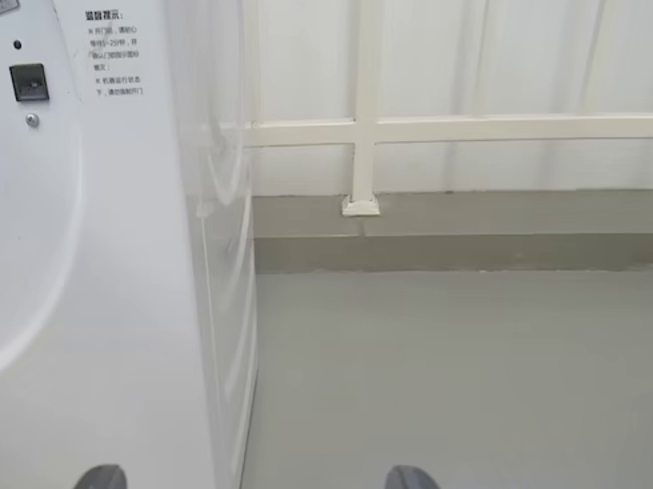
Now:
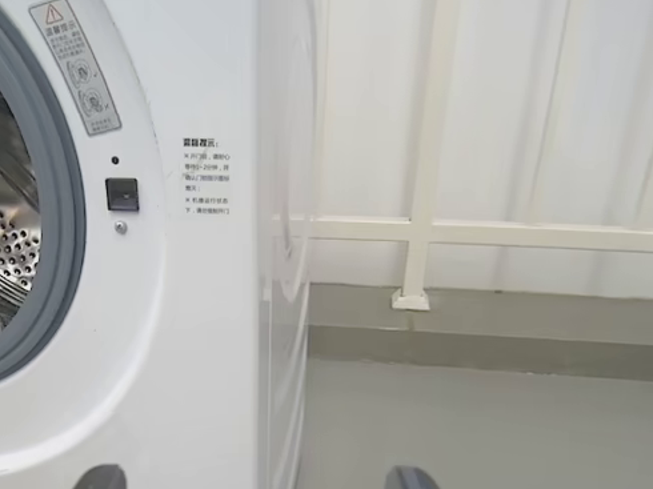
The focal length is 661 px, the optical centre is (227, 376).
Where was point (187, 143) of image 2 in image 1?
[90, 17]
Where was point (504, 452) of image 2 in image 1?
[460, 348]
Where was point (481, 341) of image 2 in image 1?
[434, 242]
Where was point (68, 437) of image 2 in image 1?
[4, 356]
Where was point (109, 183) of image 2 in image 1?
[14, 71]
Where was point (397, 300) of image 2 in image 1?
[347, 206]
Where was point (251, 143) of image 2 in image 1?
[159, 13]
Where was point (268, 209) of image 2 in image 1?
[186, 89]
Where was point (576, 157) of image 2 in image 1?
[520, 44]
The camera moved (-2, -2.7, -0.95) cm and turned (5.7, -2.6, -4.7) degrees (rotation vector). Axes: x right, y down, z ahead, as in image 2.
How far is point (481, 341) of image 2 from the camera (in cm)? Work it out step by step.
Match in image 1: (434, 242)
Lens distortion: small
Corrected for the turn = (434, 242) rotated by (-5.7, 2.6, 4.7) degrees = (472, 326)
Shift in y = 326 - 341 = -15 px
Pixels from centre = 326 - 376 = -50 px
Depth = (focal length * move down - pixels from centre * move ahead) / shift = (661 * (-2.7) - (-50) * (-0.95)) / (-15) = (-1784.7 - 47.5) / (-15) = -1832.2 / (-15) = 122.1 cm
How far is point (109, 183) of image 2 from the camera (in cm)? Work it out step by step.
Match in image 1: (14, 71)
Lens distortion: small
Corrected for the turn = (14, 71) rotated by (-5.7, 2.6, 4.7) degrees = (76, 137)
Shift in y = 137 - 183 = -46 px
Pixels from centre = 137 - 376 = -239 px
Depth = (focal length * move down - pixels from centre * move ahead) / shift = (661 * (-2.7) - (-239) * (-0.95)) / (-46) = (-1784.7 - 227.05) / (-46) = -2011.75 / (-46) = 43.7 cm
